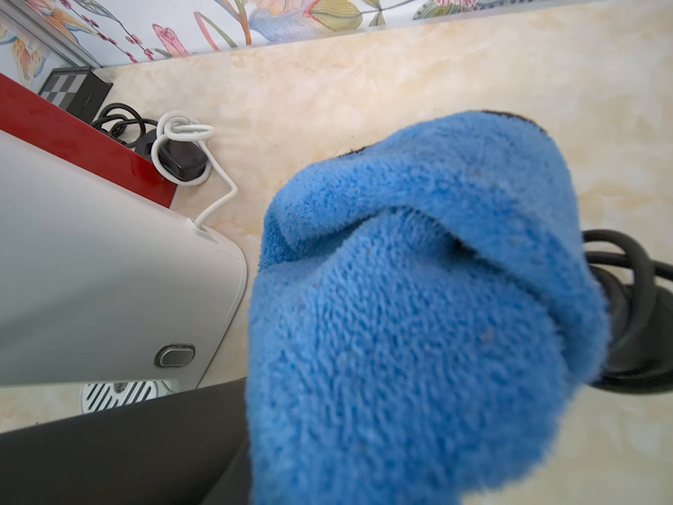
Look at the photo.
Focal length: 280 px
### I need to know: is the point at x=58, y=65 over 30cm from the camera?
yes

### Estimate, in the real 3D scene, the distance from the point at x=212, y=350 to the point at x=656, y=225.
Approximately 32.6cm.

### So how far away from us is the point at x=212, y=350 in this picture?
24.8cm.

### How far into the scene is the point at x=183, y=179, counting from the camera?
The camera is 32.2cm from the point at x=183, y=179.

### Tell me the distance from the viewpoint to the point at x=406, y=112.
Estimated at 26.2cm.

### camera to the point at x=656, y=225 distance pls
Depth: 17.6cm.

